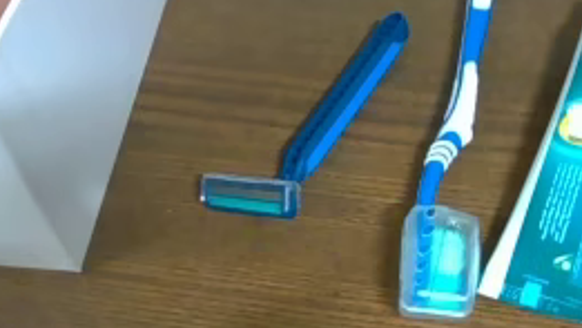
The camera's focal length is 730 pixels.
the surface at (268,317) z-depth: 23 centimetres
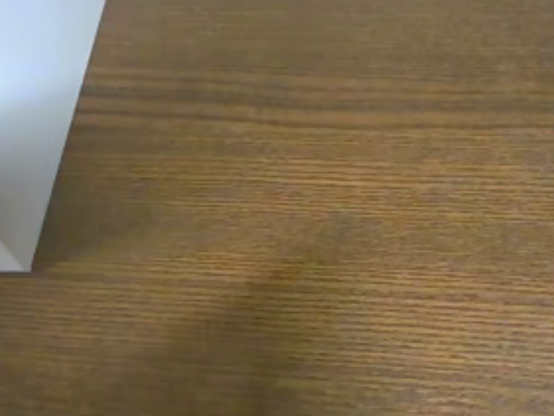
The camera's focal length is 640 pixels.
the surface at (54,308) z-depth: 22 centimetres
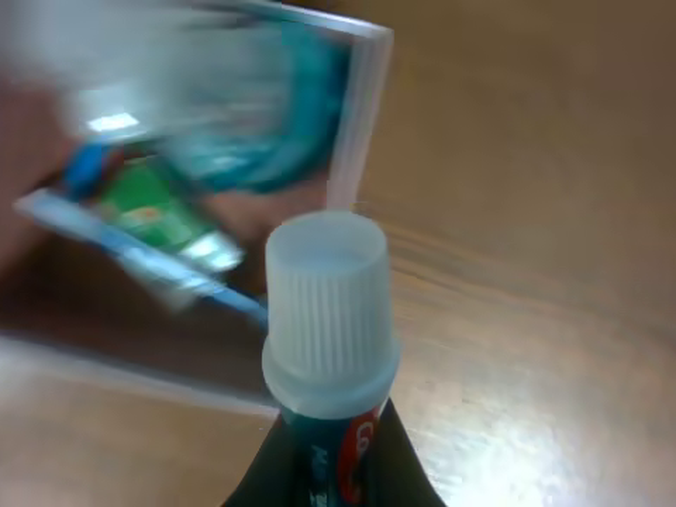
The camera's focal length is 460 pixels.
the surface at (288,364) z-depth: 7 centimetres
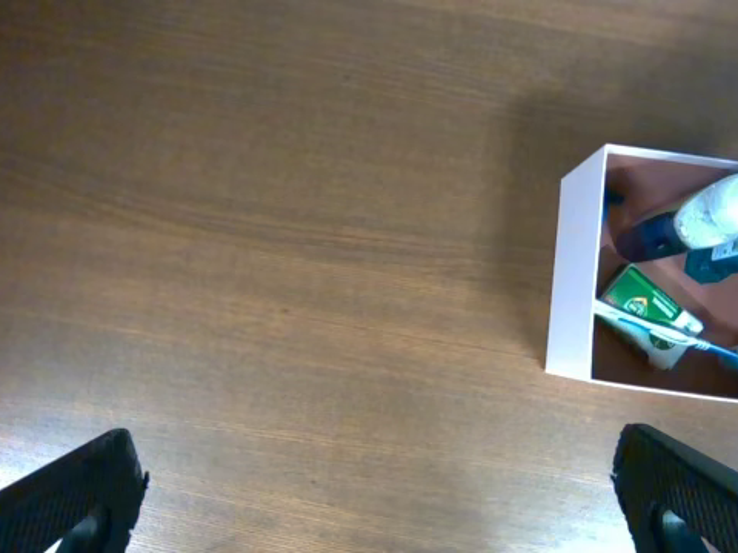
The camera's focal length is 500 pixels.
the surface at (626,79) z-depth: 50 centimetres
